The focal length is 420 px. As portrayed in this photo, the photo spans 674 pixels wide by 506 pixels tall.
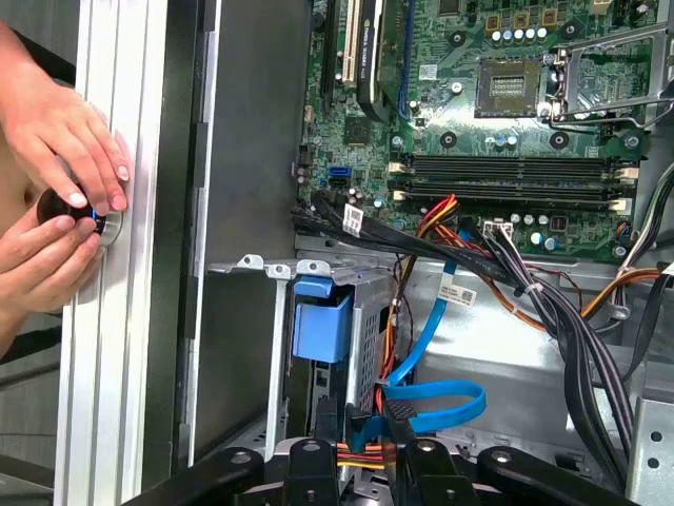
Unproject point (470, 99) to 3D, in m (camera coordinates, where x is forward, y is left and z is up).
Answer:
(0.306, -0.100, 0.116)

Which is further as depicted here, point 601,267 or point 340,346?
point 601,267

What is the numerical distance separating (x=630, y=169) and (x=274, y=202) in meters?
0.235

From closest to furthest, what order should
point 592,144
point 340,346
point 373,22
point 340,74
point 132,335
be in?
point 340,346
point 373,22
point 592,144
point 340,74
point 132,335

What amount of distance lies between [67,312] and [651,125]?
573 millimetres

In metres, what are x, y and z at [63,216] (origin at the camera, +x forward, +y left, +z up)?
(0.391, 0.256, 0.039)

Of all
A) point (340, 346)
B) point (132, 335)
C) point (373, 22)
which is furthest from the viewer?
point (132, 335)

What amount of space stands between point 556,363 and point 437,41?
25.6 cm

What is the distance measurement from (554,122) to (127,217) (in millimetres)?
404

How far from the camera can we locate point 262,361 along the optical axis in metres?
0.324

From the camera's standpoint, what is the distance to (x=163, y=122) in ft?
0.676

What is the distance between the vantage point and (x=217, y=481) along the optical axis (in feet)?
0.315

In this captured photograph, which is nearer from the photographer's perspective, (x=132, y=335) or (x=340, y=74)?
(x=340, y=74)

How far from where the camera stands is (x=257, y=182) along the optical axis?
27.6 cm

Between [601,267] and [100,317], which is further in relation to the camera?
[100,317]

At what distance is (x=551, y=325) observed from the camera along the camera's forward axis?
23.1cm

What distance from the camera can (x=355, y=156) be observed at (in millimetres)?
335

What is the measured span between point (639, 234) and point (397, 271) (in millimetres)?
158

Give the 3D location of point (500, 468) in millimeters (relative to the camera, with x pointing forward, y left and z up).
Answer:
(107, -43, -54)

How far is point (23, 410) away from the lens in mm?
1659

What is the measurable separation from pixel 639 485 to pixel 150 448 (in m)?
0.217

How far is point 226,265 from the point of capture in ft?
0.727

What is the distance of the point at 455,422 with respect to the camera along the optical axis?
195 mm
